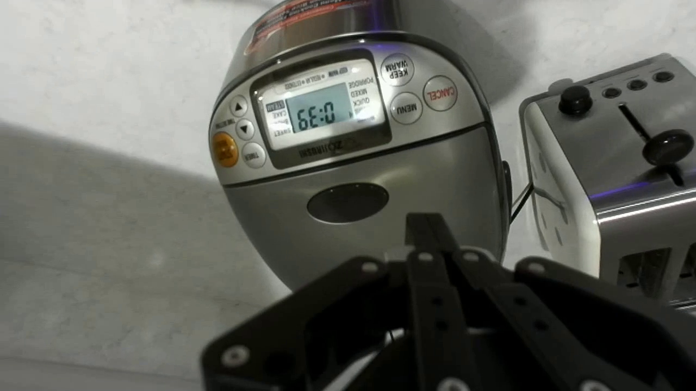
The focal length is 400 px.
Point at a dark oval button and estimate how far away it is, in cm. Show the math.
Position in the image: (348, 202)
Endpoints: (307, 211), (389, 195)
Apparent size = √((389 − 307)² + (211 − 195)²) = 84 px
Real size ≈ 6.0 cm
Depth = focal length × real size ÷ apparent size = 400 × 6.0 ÷ 84 = 28.6 cm
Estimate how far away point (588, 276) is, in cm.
11.4
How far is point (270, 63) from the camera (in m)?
0.265
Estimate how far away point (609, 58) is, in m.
0.417
